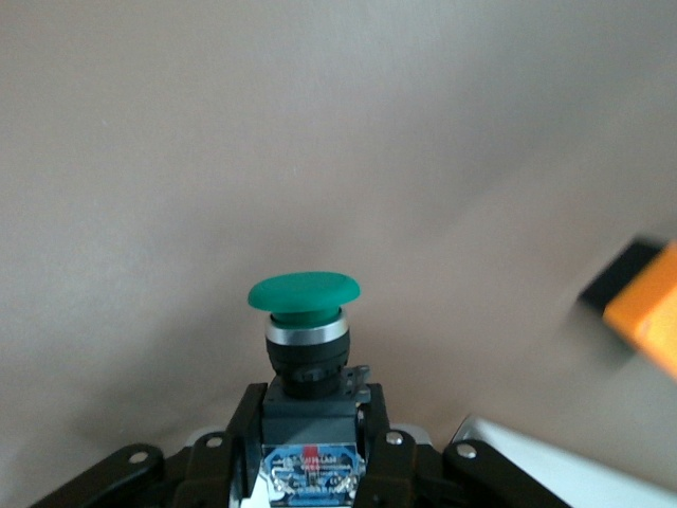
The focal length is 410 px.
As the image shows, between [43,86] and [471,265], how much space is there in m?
0.325

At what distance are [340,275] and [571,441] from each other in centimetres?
36.7

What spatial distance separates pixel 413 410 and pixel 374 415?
250 millimetres

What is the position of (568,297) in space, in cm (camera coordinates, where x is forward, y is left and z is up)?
(34.6, -19.3, -3.6)

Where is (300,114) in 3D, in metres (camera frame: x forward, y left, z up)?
(0.284, 0.028, 0.098)

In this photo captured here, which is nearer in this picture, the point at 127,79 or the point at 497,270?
the point at 127,79

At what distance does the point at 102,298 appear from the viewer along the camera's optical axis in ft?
0.998

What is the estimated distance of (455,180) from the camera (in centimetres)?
30.8

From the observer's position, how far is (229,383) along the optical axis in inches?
13.20

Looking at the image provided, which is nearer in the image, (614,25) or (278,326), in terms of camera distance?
(278,326)

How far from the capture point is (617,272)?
12.98 inches

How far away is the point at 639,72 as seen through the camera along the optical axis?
0.300 metres

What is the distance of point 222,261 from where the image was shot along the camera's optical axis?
1.006 feet

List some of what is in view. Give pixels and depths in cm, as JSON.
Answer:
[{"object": "orange cube", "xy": [647, 314], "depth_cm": 28.5}]

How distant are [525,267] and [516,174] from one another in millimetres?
77

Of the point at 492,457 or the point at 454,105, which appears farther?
the point at 454,105

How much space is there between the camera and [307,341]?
0.137 meters

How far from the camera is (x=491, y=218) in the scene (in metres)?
0.319
